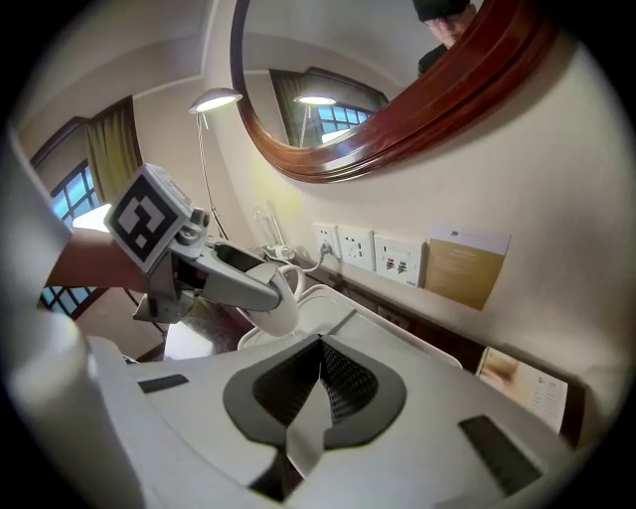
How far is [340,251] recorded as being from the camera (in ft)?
1.188

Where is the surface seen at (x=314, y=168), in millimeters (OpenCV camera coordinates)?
(-12, -173, 263)

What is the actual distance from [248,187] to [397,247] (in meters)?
0.813

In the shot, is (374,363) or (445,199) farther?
(445,199)

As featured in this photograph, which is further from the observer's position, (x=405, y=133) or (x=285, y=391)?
(x=405, y=133)

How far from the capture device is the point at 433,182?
14.8cm

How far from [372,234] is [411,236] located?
0.073 m

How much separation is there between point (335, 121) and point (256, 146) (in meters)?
0.337

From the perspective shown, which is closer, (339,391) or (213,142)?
(339,391)

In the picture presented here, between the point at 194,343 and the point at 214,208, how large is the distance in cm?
49.9

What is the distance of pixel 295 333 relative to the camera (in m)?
0.257

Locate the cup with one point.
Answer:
[278,319]

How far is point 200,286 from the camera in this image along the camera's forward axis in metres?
0.116

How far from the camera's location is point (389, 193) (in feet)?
0.668

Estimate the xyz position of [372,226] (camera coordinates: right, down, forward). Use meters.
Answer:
(0.094, -0.057, 0.259)

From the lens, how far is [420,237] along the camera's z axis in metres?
0.195

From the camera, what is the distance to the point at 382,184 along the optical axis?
0.674 ft

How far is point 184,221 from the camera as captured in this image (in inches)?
3.53
